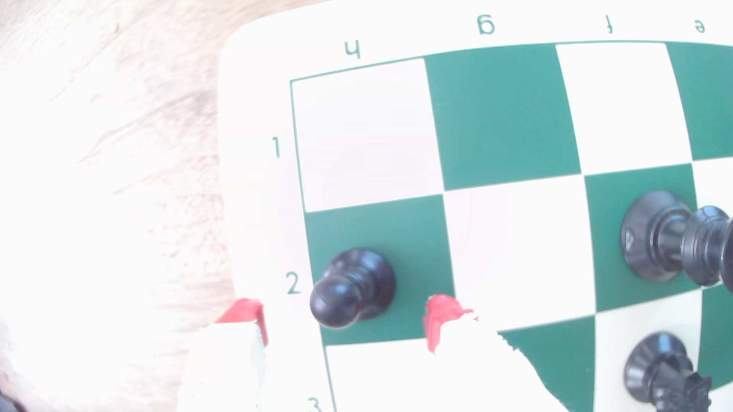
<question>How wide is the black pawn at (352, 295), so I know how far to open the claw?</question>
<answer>About 0.7 in.</answer>
